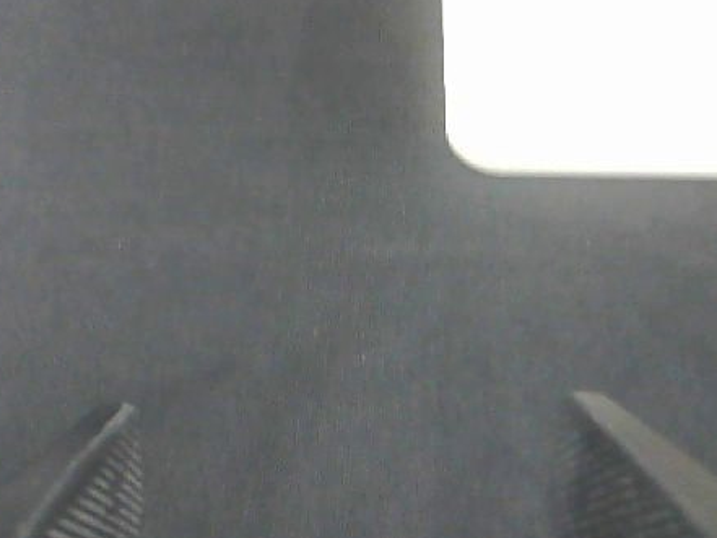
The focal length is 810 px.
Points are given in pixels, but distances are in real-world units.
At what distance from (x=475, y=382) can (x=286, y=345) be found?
9.3 cm

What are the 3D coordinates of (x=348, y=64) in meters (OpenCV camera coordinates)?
(-0.006, -0.130, 0.513)

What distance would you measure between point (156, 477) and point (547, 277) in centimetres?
21.6

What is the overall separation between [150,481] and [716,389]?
0.264m

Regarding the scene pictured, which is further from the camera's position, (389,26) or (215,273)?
(389,26)

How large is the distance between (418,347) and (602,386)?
3.46 inches

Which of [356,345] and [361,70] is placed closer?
[356,345]

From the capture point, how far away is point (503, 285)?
421 mm

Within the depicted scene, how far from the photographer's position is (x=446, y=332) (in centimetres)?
40.6

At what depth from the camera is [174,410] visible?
379 millimetres

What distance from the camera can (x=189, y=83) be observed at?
0.501 metres

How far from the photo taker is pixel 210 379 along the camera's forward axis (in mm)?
389

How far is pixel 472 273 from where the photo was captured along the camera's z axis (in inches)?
16.75

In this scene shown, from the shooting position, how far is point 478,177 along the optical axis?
462 mm

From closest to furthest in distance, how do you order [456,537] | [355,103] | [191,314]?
[456,537] → [191,314] → [355,103]

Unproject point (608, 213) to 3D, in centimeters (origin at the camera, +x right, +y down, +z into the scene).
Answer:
(13.7, -3.0, 44.8)

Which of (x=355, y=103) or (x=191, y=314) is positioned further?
(x=355, y=103)

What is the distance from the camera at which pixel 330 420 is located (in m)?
0.378

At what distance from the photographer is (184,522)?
1.152ft

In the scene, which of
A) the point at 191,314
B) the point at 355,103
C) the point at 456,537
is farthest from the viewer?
the point at 355,103

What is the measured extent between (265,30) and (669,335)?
31.1 centimetres

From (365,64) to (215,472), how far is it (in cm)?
27.5

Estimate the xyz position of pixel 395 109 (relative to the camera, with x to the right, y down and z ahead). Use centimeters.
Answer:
(2.3, -9.7, 49.1)
